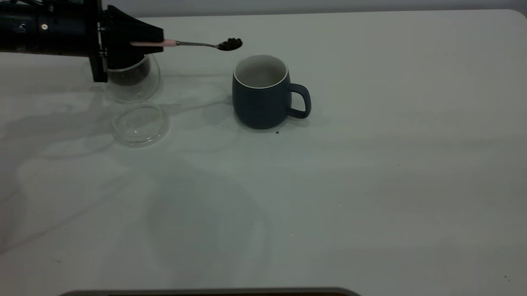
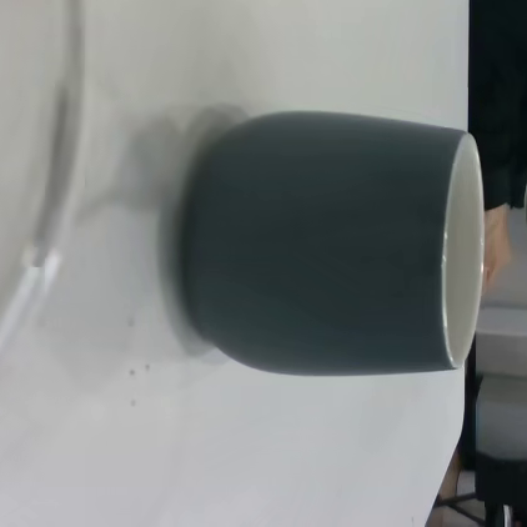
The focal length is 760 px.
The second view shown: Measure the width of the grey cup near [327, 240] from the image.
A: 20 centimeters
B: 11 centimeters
B
